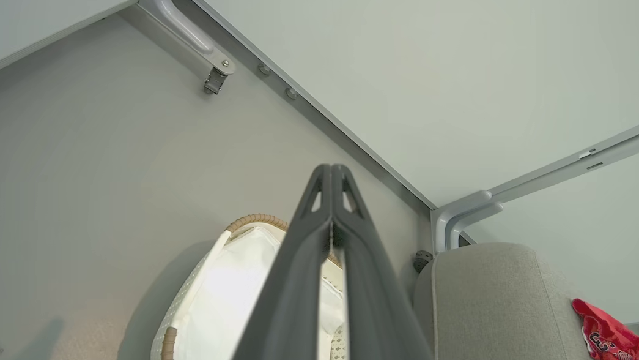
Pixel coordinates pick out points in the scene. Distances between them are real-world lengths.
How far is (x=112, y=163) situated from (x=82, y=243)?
129 millimetres

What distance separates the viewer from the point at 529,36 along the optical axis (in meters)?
0.528

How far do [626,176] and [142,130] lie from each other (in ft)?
3.584

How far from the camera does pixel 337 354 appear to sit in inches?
19.60

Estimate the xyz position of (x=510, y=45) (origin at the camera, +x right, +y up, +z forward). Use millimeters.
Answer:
(371, 261, 548)

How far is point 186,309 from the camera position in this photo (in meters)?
0.313

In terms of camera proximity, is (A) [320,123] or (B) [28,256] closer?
(B) [28,256]

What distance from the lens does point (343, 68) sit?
0.666 m

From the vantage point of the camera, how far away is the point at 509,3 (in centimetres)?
49.5

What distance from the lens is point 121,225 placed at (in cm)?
44.2

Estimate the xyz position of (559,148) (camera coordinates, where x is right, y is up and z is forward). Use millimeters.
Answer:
(576, 75, 691)

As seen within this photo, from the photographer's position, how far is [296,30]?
627mm

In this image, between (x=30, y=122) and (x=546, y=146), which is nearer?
(x=30, y=122)

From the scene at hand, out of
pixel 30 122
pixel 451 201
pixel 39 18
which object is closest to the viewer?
pixel 39 18

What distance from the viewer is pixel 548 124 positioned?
0.652 metres

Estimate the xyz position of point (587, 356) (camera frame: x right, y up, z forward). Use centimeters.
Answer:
(43.6, -28.8, 47.5)

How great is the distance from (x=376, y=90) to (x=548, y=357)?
58.3 cm

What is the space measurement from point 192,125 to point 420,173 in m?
0.603

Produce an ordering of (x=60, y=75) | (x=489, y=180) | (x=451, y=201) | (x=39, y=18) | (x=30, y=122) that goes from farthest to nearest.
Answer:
(x=451, y=201)
(x=489, y=180)
(x=60, y=75)
(x=30, y=122)
(x=39, y=18)

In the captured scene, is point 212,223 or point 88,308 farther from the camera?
point 212,223

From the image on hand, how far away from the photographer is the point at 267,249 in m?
0.466

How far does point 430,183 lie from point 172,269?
68.9 cm

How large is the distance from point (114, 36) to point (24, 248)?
0.405 meters
